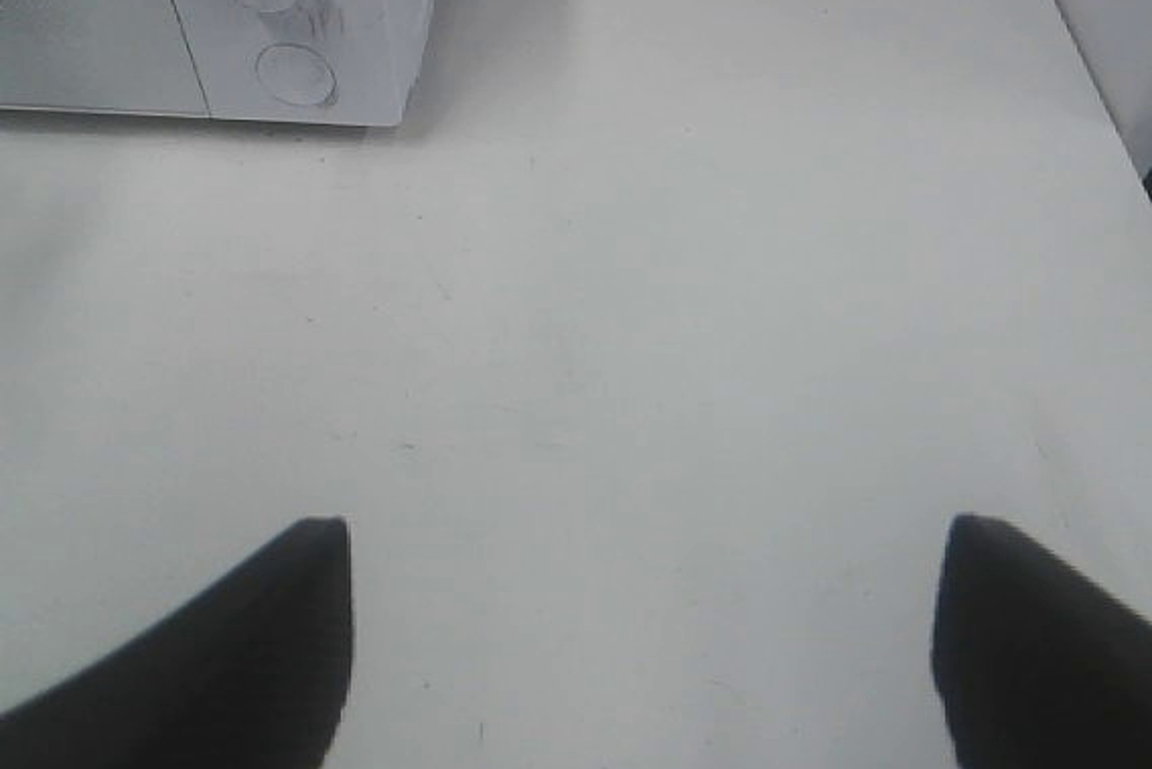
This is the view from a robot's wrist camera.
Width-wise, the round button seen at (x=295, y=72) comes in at 1.4 inches.
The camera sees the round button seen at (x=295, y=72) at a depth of 19.0 inches.
